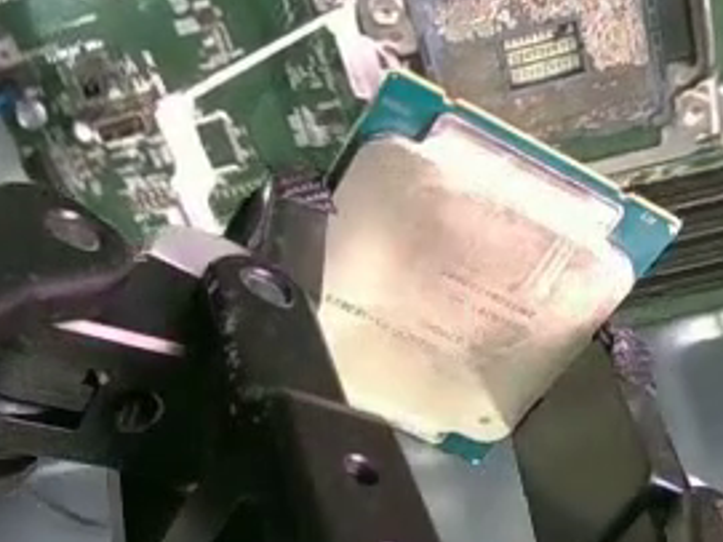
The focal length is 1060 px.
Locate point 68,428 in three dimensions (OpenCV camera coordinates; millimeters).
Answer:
(-29, 15, 103)

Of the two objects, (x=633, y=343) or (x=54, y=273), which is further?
(x=633, y=343)

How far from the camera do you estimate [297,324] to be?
0.11m

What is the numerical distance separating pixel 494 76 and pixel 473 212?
14.1 centimetres

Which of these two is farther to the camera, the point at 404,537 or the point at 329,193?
the point at 329,193

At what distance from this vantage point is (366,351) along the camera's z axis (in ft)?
0.50

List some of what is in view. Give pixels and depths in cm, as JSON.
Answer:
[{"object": "cpu cover", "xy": [238, 102], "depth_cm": 28.6}]

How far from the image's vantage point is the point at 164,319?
10.9 cm

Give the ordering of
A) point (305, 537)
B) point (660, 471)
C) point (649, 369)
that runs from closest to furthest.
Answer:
1. point (305, 537)
2. point (660, 471)
3. point (649, 369)

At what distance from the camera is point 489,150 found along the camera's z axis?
13.6 cm

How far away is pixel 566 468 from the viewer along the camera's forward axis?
0.458 ft

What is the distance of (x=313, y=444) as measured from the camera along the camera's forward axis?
0.281 feet

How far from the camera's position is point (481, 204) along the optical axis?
0.451 feet

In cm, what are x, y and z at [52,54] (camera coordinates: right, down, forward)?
(-8.0, -5.6, 28.1)

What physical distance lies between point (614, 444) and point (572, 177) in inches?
1.37

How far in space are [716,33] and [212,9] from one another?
0.414 ft

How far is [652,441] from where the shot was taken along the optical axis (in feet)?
0.42

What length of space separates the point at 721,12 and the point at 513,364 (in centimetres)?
15.5
